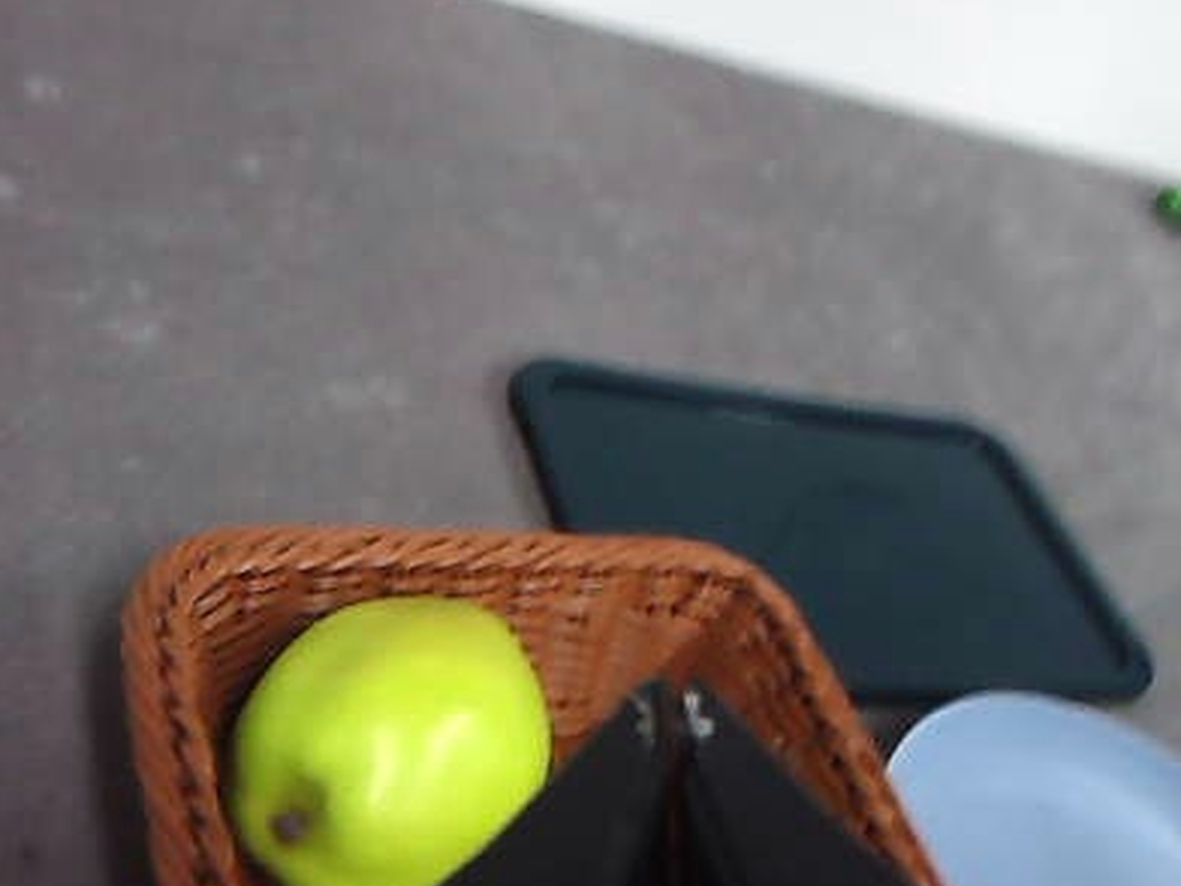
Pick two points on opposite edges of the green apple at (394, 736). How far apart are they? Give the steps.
True size ≈ 7.8 cm
Opposite edges: (265, 867), (507, 624)
Apparent size = √((507 − 265)² + (867 − 624)²) = 343 px
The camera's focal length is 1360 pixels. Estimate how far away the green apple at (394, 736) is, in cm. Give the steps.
Distance = focal length × true size ÷ apparent size = 1360 × 7.8 ÷ 343 = 30.9 cm
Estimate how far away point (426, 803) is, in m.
0.297
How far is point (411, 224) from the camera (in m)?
0.592
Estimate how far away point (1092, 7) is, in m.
0.952
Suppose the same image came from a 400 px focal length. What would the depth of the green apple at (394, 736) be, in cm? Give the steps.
Distance = focal length × true size ÷ apparent size = 400 × 7.8 ÷ 343 = 9.1 cm
